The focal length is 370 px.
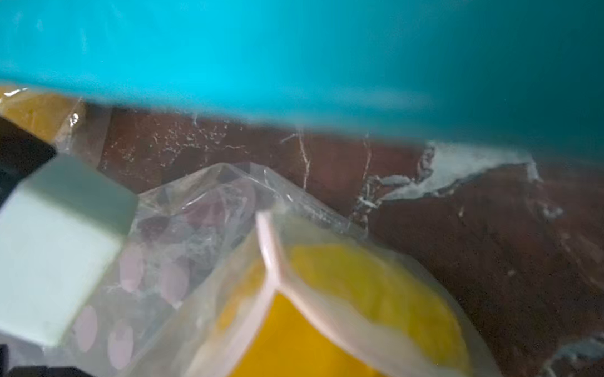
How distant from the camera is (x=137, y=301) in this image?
22.2 centimetres

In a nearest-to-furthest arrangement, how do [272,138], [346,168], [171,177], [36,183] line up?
1. [36,183]
2. [346,168]
3. [272,138]
4. [171,177]

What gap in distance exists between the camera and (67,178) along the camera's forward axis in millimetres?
88

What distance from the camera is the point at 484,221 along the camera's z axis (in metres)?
0.110

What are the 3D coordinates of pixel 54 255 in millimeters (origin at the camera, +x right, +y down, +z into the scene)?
(-46, 12, 79)

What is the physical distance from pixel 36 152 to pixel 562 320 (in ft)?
0.435

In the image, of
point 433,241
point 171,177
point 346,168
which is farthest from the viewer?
point 171,177

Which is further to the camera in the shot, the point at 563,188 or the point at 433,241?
the point at 433,241

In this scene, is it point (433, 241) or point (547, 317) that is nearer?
point (547, 317)

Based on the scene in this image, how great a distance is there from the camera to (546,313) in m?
0.095

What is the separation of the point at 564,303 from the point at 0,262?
12.8cm

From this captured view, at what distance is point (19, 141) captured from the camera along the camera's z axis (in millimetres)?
87

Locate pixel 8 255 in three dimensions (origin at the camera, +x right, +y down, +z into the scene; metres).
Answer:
(-0.052, 0.012, 0.076)

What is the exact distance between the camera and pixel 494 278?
0.344ft

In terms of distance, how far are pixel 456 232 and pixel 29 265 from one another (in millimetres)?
107

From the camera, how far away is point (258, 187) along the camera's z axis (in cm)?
17.5

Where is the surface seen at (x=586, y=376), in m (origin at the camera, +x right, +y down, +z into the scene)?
(0.075, 0.046, 0.086)

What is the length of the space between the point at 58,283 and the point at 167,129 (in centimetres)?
16.0

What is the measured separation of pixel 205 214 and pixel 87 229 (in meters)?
0.116

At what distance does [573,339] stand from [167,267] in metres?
0.186

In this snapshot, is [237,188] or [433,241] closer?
[433,241]

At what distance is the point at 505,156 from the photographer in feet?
0.358

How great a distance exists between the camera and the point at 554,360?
0.091 meters
